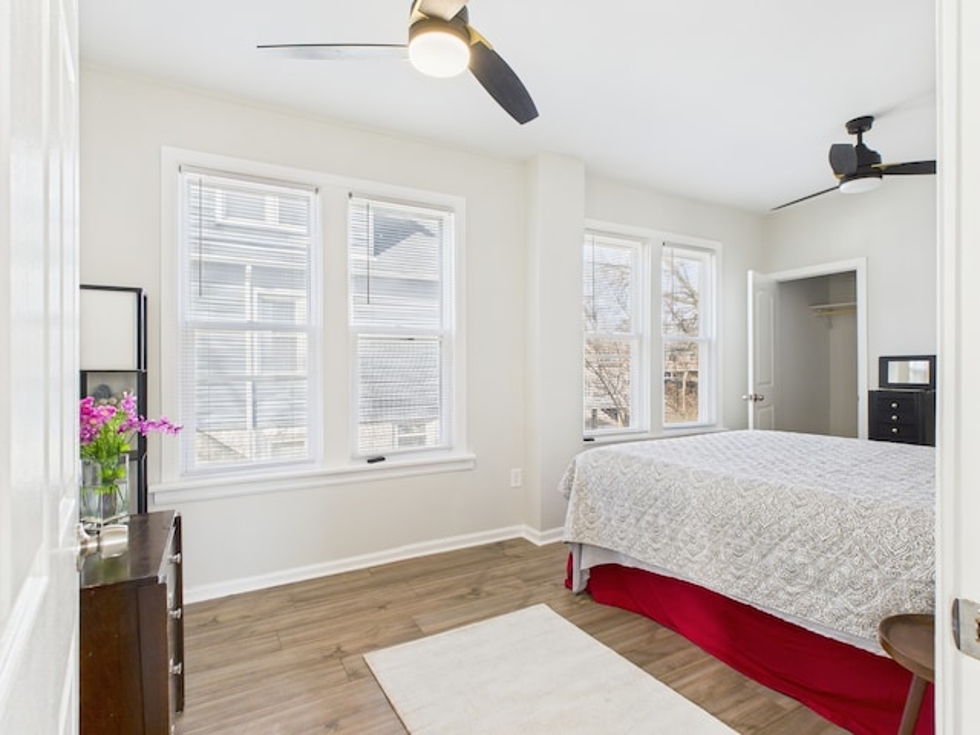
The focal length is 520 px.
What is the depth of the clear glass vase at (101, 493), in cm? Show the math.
Opposite edges: (96, 460), (96, 531)
Actual span ≈ 23.5 cm
Span in pixels = 531 - 460 = 71 px
Distance = focal length × actual span / span in pixels = 520 × 23.5 / 71 = 172.1 cm
